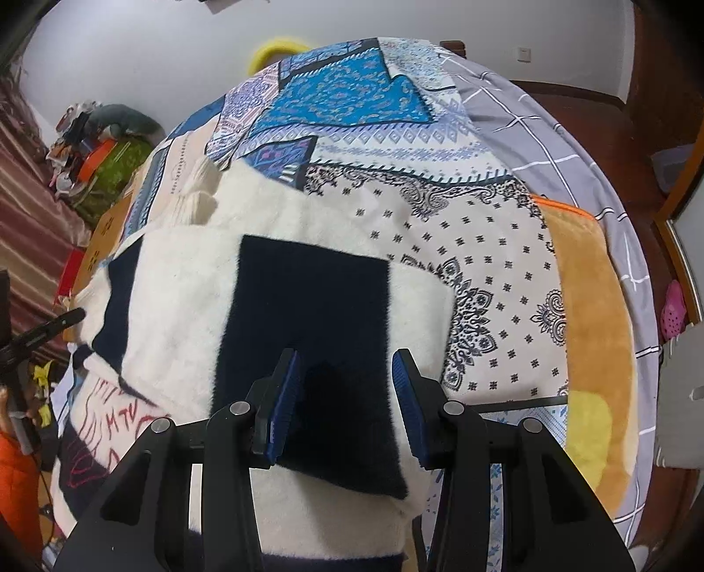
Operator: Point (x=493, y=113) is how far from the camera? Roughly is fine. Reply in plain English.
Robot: By my estimate, point (x=493, y=113) is 0.28 m from the camera.
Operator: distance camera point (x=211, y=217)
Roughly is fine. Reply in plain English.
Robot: The range from the camera to point (x=211, y=217) is 0.21 m.
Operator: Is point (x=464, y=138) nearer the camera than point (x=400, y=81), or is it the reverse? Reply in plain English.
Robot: Comparing how far point (x=464, y=138) and point (x=400, y=81) are from the camera, the nearer is point (x=464, y=138).
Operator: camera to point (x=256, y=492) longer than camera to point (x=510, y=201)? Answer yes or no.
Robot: no
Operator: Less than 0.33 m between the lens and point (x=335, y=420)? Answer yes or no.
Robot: yes
